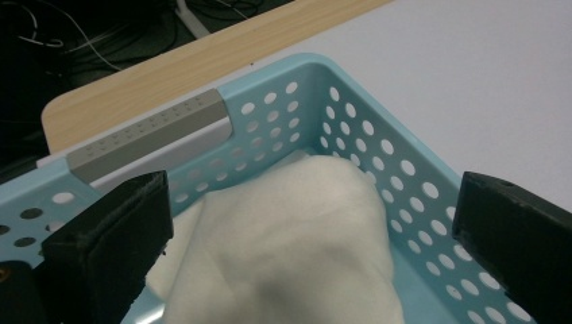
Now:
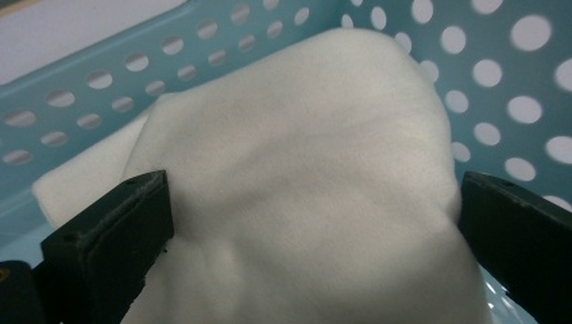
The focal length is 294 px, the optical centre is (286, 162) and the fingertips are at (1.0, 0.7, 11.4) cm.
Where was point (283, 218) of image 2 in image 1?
[284, 270]
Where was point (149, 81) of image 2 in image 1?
[199, 183]
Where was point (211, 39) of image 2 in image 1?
[237, 157]
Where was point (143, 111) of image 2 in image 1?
[193, 201]
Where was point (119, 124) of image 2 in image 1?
[178, 211]
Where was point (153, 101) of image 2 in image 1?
[201, 195]
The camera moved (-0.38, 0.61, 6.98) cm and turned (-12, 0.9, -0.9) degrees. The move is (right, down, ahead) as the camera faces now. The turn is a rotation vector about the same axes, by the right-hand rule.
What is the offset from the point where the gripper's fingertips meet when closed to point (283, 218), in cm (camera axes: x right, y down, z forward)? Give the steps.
Same point in image 1: (284, 270)
Lens distortion: small, but the shift is too small to rely on once the turn is undone
Depth by eye ≈ 7.9 cm
Right of the camera = (x - centre x) × depth / focal length = (283 - 286) × 7.9 / 294 = -0.1 cm
Down from the camera = (y - centre y) × depth / focal length = (218 - 162) × 7.9 / 294 = 1.5 cm
From the fingertips = (right, down, depth) - fingertips = (-0.1, 1.5, 7.9) - (1.0, 0.7, 11.4) = (-1.1, 0.8, -3.5) cm
If I closed now, would that point be between the fingertips? maybe
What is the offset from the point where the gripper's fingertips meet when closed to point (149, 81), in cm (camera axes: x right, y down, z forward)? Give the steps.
Same point in image 1: (199, 183)
Lens distortion: small
With the camera's turn undone = (199, 183) rotated by (12, -0.9, 0.9) degrees = (193, 120)
Parallax in x = 193 - 149 = 44 px
Pixels from centre = 193 - 286 = -93 px
Depth = (focal length × move right - pixels from centre × move ahead) / parallax = (294 × (-0.38) - (-93) × 6.98) / 44 = (-111.72 - (-649.14)) / 44 = 537.42 / 44 = 12.2 cm
Right of the camera = (x - centre x) × depth / focal length = (149 - 286) × 12.2 / 294 = -5.7 cm
Down from the camera = (y - centre y) × depth / focal length = (81 - 162) × 12.2 / 294 = -3.4 cm
From the fingertips = (right, down, depth) - fingertips = (-5.7, -3.4, 12.2) - (1.0, 0.7, 11.4) = (-6.7, -4.1, 0.8) cm
If I closed now, would that point be between the fingertips? no
